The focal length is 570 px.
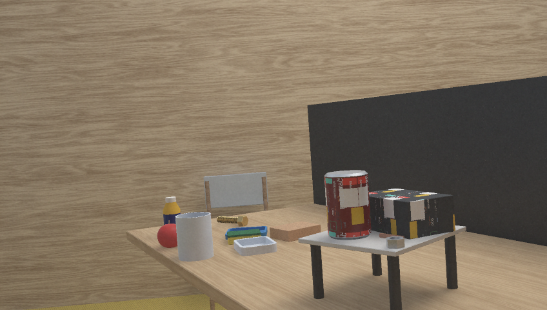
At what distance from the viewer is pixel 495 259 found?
1.153 meters

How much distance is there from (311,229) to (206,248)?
0.314m

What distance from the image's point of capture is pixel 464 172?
1437mm

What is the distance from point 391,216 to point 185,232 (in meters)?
0.560

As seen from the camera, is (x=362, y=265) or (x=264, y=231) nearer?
(x=362, y=265)

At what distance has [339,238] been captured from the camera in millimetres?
946

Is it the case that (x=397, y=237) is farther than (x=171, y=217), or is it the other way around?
(x=171, y=217)

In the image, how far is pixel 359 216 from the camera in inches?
36.93

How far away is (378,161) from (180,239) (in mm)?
710

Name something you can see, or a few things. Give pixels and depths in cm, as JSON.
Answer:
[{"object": "mug", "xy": [194, 236], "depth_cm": 132.6}, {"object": "tray", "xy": [257, 248], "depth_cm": 134.9}, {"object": "box", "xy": [294, 230], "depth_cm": 147.7}, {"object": "bolt", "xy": [233, 220], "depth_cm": 176.8}]

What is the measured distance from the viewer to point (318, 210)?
195.7 centimetres

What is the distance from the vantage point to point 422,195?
0.971m

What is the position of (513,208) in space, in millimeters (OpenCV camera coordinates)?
(557, 125, 1311)

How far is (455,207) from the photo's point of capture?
1476 mm

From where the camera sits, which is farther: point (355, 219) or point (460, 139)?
point (460, 139)

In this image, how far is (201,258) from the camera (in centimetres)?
133.2

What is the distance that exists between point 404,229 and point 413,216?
27mm

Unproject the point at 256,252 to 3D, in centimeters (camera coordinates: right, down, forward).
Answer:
(-4.1, 23.3, 134.9)
